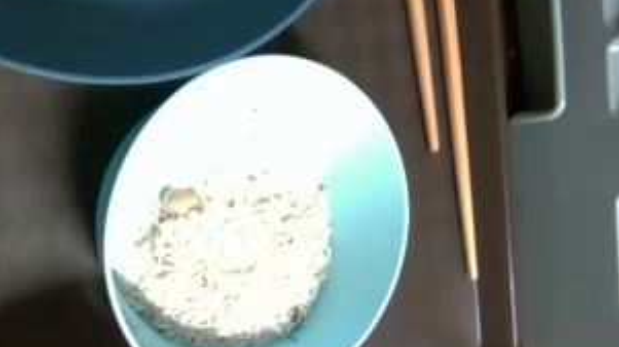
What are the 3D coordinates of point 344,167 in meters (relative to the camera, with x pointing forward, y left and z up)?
(0.267, -0.013, 0.002)

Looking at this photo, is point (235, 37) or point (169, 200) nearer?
point (235, 37)

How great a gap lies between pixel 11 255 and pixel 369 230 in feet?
0.441

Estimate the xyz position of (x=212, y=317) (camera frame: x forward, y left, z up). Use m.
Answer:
(0.251, 0.037, -0.055)

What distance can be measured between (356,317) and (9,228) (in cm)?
13.2

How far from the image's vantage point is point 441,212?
13.25 inches

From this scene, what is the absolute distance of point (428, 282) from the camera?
0.337 meters

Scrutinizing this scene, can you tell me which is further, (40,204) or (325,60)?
(325,60)

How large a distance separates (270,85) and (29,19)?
0.276 feet

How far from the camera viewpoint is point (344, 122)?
253 mm

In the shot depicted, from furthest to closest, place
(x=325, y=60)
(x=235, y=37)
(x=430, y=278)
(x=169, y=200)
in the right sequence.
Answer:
(x=430, y=278) > (x=325, y=60) > (x=169, y=200) > (x=235, y=37)

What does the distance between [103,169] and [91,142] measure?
1.1 cm

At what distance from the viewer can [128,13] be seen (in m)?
0.228

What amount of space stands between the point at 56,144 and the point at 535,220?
24.5cm

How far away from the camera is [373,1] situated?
301 mm

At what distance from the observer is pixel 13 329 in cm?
22.3

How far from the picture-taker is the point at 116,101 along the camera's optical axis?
238mm

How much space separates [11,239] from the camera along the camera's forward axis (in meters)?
0.220

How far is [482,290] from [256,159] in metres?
0.161

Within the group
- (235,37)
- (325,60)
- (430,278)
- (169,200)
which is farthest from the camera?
(430,278)

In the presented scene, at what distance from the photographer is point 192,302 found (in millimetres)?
247

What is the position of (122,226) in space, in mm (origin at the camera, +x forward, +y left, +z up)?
(233, 67, -19)

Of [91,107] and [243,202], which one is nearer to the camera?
[91,107]
